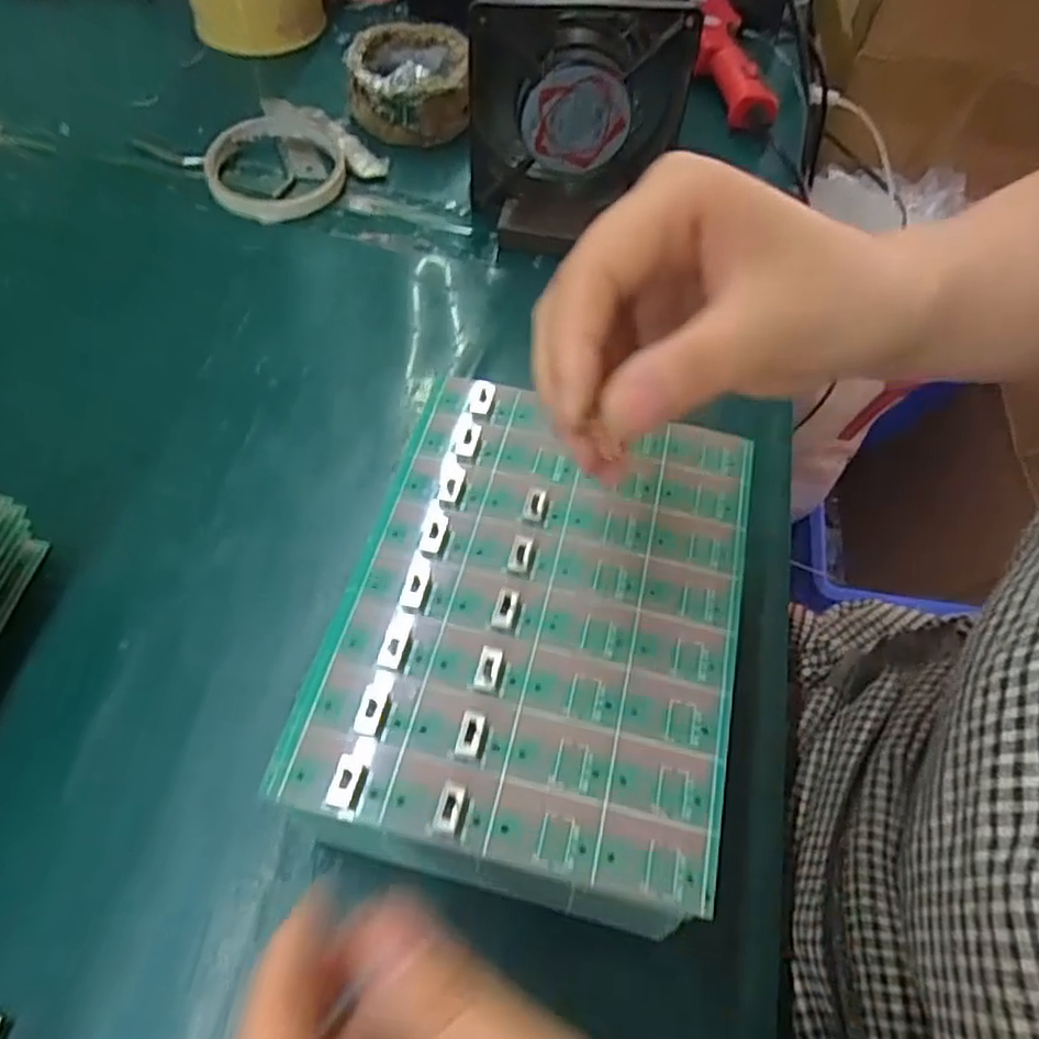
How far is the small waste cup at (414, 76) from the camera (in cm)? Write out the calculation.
Endpoints: (406, 22), (407, 147)
True size ~ 8.4 cm
Size in pixels = sqrt((407 - 406)**2 + (147 - 22)**2) = 125 px
Focal length ~ 750 px
Depth = focal length * true size / size in pixels = 750 * 8.4 / 125 = 50.4 cm
